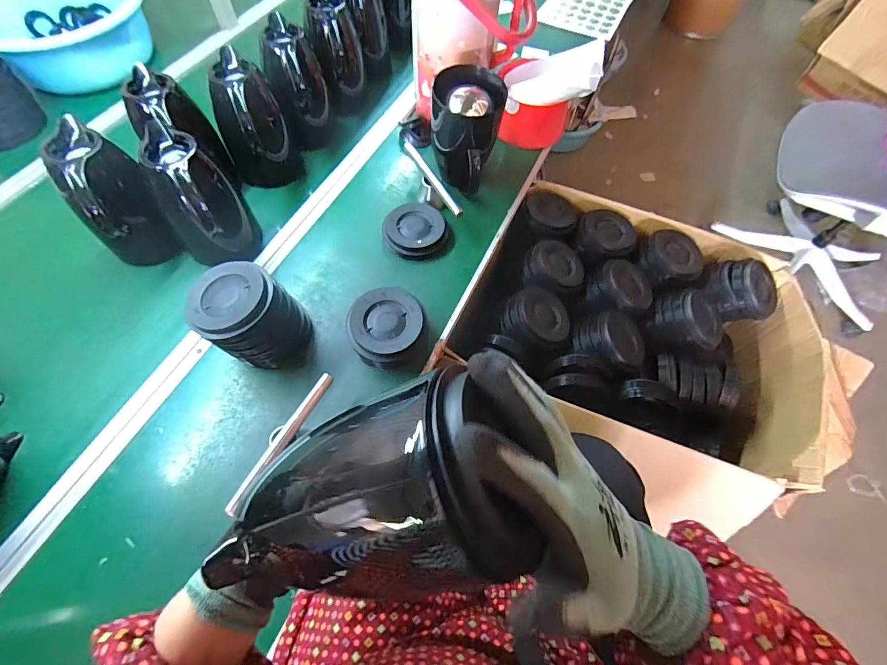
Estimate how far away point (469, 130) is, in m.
0.685
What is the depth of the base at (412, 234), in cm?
75.7
